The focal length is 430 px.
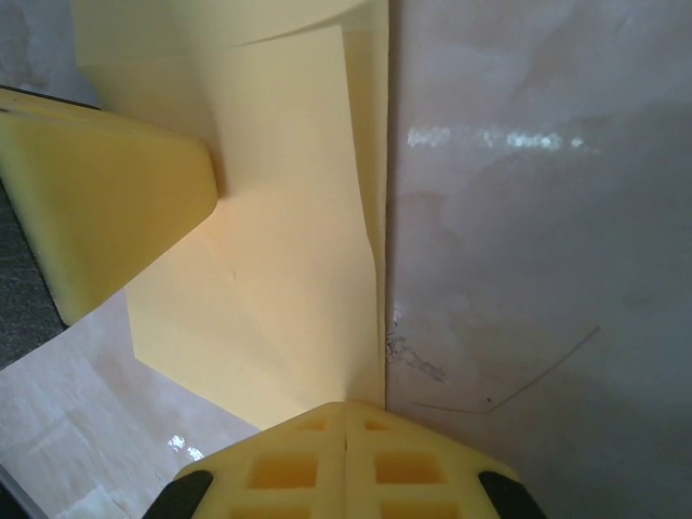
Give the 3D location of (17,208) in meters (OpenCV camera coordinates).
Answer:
(-0.042, -0.007, 0.053)

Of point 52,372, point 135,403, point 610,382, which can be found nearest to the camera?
point 610,382

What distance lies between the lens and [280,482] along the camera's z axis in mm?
72

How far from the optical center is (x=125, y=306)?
135mm

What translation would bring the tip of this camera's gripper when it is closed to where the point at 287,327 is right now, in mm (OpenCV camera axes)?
(-14, -21, 0)

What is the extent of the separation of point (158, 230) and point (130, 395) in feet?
0.348

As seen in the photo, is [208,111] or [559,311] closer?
[559,311]

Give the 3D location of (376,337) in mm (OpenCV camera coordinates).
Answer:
(6, 14, 81)

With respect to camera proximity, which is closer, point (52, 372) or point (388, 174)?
point (388, 174)

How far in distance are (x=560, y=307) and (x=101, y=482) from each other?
22.6 cm

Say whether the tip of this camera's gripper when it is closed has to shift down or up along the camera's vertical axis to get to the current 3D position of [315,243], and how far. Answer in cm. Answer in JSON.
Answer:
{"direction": "up", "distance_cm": 3.9}

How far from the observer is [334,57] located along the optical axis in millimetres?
70

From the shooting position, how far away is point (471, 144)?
62mm

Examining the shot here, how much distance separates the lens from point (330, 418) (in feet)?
0.267

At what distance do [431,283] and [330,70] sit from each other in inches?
1.56

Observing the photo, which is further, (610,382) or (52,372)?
(52,372)

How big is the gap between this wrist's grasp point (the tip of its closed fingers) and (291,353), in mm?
20

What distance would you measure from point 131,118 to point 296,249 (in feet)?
0.180

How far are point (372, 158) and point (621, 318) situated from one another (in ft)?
0.143

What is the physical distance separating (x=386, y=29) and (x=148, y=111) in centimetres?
6.5

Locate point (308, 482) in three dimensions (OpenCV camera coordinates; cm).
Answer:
(-0.6, 3.7, 7.1)

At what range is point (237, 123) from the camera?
0.085 metres

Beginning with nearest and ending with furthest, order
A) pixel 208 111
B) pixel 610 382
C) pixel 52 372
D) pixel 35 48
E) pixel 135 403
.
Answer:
pixel 610 382, pixel 208 111, pixel 35 48, pixel 135 403, pixel 52 372

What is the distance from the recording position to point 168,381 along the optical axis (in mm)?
134

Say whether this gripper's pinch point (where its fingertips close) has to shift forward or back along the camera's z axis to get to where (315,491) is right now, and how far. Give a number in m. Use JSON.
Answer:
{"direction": "back", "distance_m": 0.035}

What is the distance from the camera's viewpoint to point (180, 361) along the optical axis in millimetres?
125

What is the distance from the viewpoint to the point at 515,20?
0.055 metres
